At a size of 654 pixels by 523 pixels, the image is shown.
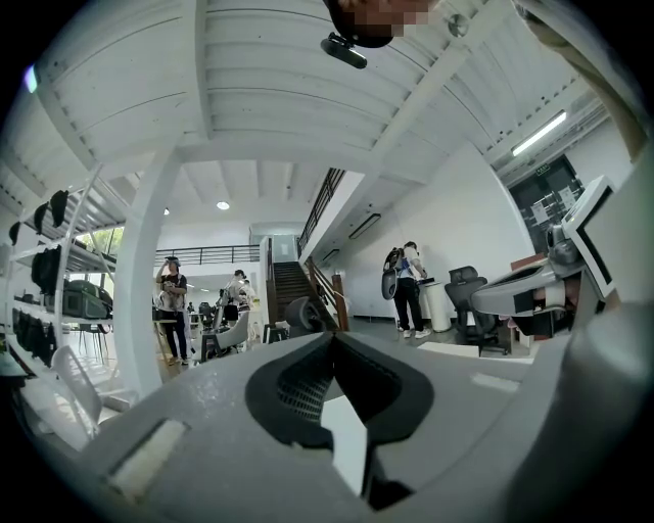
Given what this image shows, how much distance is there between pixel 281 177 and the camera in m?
5.67

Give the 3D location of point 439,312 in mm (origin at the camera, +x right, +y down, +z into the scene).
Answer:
(1599, 797, 1881)

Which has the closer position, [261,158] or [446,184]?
[261,158]

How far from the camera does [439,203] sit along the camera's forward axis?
84.16 inches

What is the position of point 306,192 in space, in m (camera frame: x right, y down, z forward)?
(-1.072, -2.987, 6.757)

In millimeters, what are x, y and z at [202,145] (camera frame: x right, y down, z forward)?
(-1247, -1104, 1058)

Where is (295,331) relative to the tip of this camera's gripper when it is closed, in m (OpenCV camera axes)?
(-0.213, 0.404, 0.770)

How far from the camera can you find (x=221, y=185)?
4963mm

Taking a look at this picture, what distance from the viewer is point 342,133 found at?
1529mm

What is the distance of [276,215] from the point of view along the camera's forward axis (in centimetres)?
689.6

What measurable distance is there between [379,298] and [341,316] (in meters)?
1.29

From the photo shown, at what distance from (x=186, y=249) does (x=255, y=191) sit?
3.81 metres

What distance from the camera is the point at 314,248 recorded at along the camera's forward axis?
4483mm

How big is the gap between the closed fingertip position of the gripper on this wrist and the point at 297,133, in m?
2.01

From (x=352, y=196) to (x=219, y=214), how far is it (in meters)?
6.38

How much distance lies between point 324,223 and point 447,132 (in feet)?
9.31

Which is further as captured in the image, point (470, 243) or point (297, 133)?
point (470, 243)

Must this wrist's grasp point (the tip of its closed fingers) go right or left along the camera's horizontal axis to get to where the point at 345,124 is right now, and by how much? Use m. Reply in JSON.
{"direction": "right", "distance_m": 0.179}

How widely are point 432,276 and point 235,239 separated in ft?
22.74

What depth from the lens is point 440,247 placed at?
2.21 metres

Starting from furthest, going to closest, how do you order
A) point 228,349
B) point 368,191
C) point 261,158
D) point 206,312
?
point 206,312 → point 368,191 → point 261,158 → point 228,349

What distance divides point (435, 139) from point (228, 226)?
7354 millimetres

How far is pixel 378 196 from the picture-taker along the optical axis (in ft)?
9.38

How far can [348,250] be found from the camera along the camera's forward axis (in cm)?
498.4

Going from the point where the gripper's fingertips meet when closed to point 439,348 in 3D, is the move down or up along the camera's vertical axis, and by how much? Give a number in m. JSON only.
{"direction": "down", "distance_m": 0.307}

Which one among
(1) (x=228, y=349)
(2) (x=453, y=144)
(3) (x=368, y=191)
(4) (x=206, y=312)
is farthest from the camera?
(4) (x=206, y=312)
